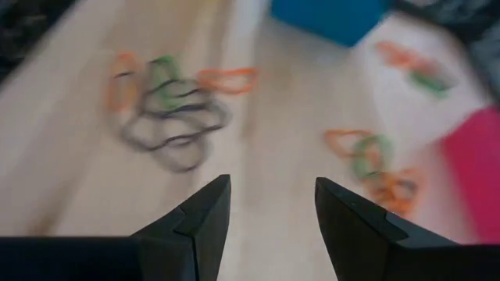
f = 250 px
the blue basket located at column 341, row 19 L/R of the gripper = right
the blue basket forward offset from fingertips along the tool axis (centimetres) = 35.5
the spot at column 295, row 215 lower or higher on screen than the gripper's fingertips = lower
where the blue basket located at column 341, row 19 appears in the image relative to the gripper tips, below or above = above
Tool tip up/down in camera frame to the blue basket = up
